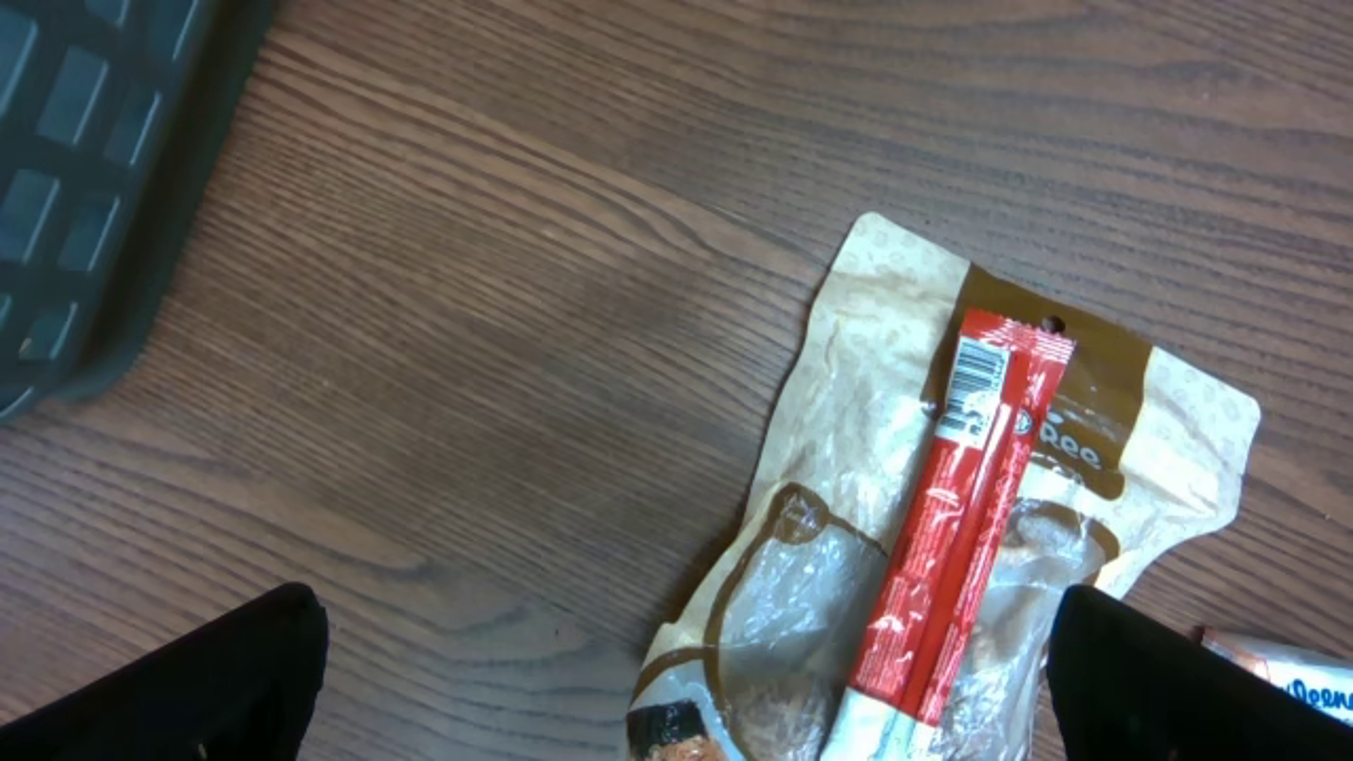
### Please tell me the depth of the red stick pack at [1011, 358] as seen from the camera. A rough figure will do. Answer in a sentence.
The distance from the camera to the red stick pack at [1011, 358] is 8 in.

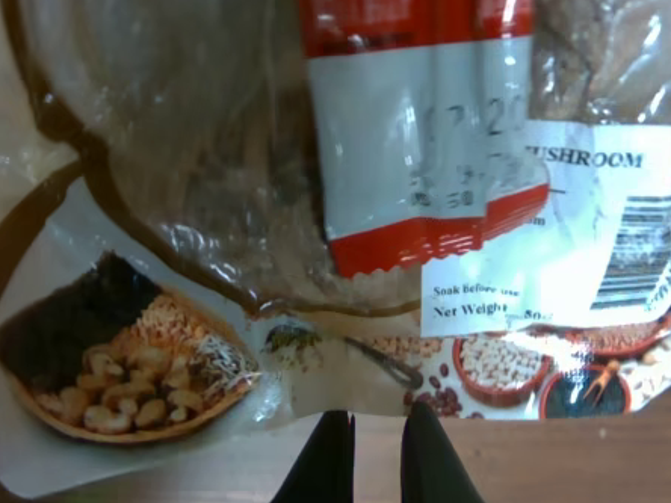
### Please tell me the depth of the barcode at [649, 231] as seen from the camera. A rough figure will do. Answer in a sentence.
The distance from the camera to the barcode at [649, 231] is 3 in.

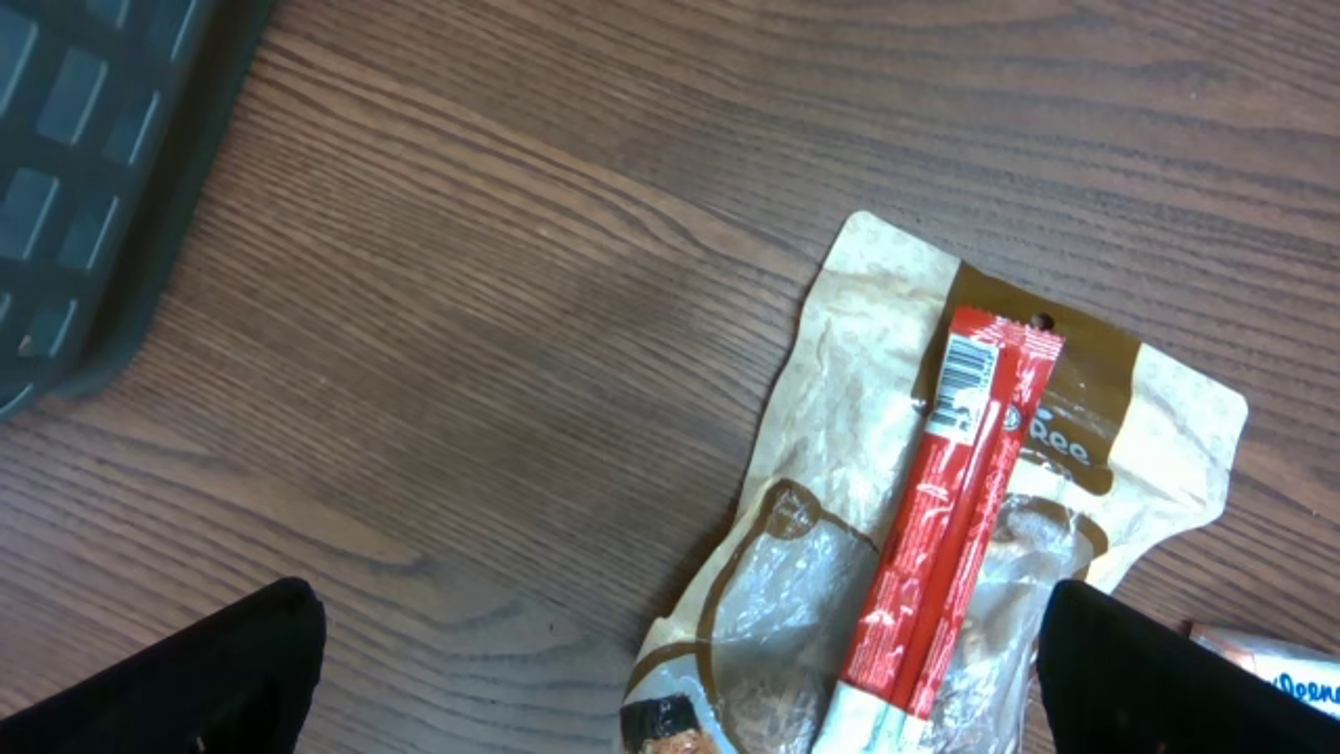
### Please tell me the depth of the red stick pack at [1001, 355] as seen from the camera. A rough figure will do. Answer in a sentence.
The distance from the camera to the red stick pack at [1001, 355] is 8 in.

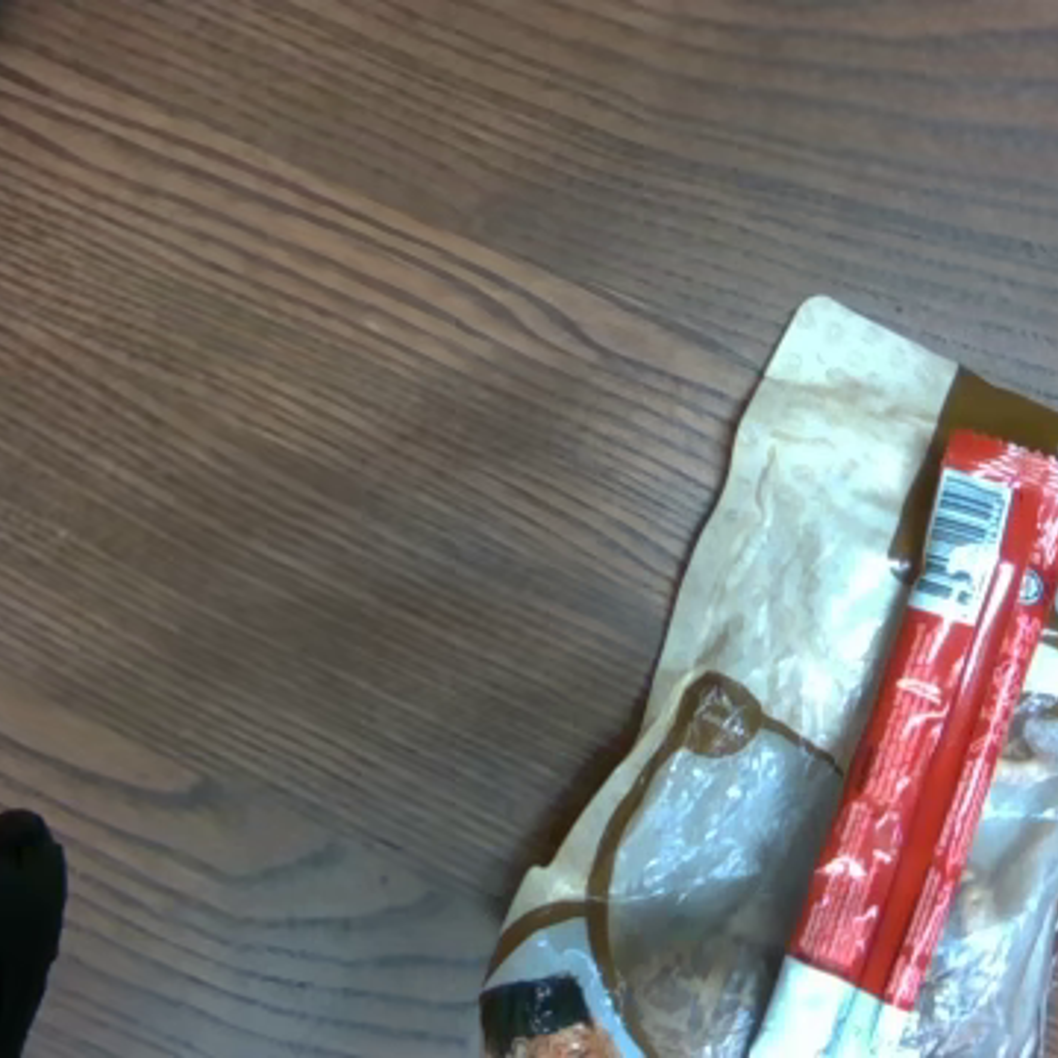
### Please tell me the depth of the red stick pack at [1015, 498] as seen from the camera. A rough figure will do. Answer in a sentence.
The distance from the camera to the red stick pack at [1015, 498] is 8 in.

